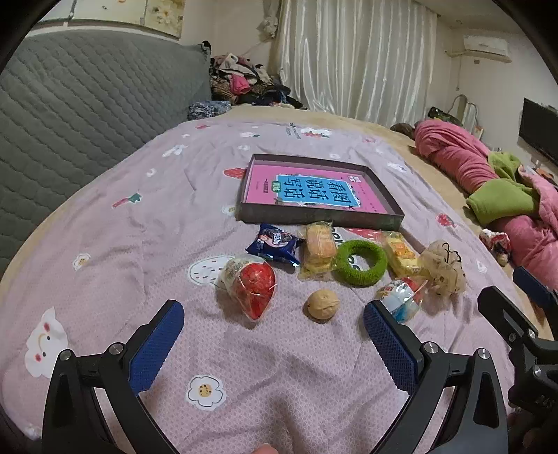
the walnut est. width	3 centimeters
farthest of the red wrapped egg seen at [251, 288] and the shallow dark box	the shallow dark box
